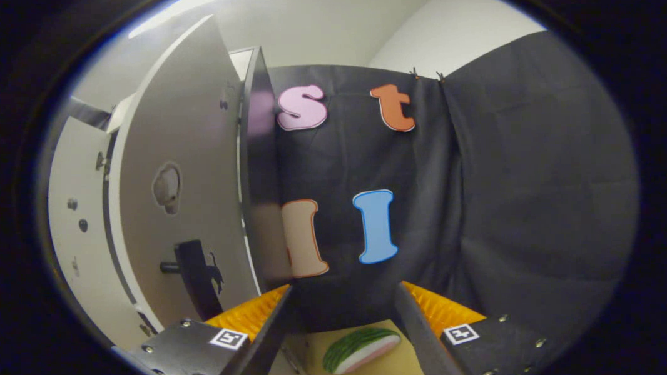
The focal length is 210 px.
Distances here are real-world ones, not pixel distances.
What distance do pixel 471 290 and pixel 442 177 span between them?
0.591 m

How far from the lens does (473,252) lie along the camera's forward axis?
65.8 cm

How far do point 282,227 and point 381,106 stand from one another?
689 millimetres

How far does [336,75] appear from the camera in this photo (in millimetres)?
794

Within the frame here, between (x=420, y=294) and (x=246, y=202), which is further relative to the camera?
(x=246, y=202)

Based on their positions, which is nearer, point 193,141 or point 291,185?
point 193,141

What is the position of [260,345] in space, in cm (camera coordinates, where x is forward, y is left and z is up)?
(5.9, 3.5, -8.0)

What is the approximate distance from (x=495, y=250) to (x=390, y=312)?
55.6 cm

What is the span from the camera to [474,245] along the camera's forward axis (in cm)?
65.9

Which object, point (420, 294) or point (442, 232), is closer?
point (420, 294)

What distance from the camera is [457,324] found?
0.064 m

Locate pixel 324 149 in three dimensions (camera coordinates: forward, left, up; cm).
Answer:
(74.0, 3.5, 16.2)

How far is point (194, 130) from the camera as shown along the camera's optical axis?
199mm

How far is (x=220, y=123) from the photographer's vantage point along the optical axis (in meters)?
0.274

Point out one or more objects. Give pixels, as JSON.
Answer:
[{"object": "dark handle", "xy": [194, 274]}]

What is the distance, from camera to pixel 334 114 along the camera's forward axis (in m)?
0.762

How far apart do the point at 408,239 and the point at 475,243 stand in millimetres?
307

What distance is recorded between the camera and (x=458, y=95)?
742mm
